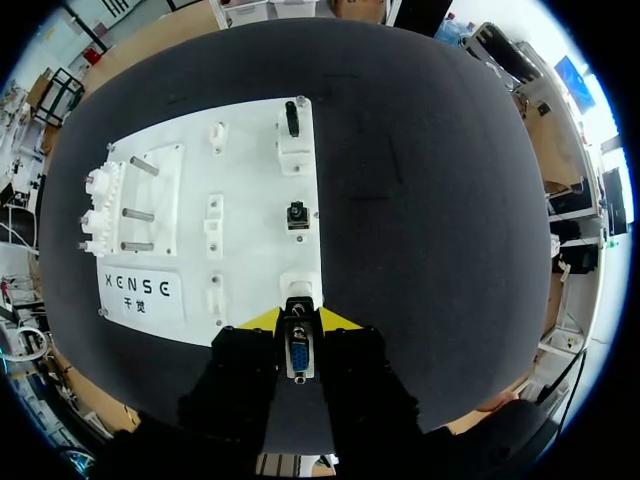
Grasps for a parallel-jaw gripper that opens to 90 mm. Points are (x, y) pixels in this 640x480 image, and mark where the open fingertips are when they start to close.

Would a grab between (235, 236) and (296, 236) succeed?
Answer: No

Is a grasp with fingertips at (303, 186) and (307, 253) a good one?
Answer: Yes

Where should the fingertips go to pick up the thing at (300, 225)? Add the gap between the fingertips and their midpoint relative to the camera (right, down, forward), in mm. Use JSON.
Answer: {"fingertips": [[275, 220], [322, 219]], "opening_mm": 40, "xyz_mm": [-8, -12, 177]}

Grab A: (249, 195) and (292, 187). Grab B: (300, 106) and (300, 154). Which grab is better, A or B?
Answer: B

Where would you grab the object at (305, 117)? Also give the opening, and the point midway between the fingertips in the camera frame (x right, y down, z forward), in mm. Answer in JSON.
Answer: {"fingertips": [[271, 133], [316, 128]], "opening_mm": 38, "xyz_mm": [-12, -87, 165]}

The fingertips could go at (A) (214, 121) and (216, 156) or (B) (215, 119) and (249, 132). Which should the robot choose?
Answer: A

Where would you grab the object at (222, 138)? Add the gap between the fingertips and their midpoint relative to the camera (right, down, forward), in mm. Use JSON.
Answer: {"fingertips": [[205, 137], [236, 133]], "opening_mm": 35, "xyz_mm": [-89, -100, 185]}

